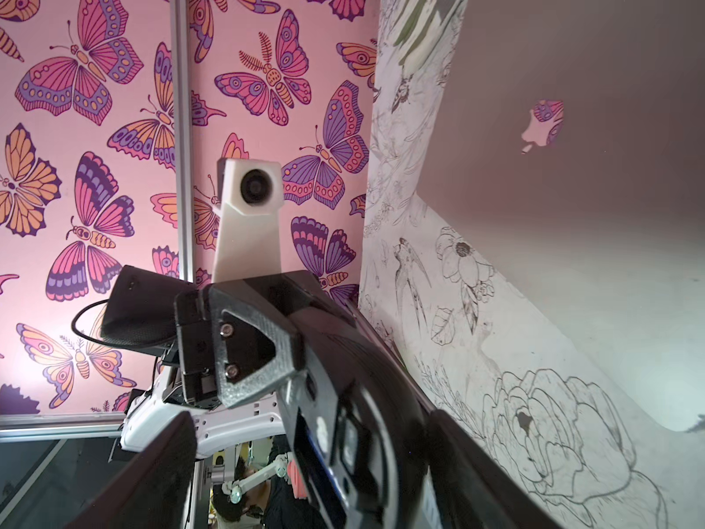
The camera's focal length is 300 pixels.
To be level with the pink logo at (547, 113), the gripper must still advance 18 centimetres.
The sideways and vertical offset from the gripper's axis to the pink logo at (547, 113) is 18 centimetres to the right and 8 centimetres up.
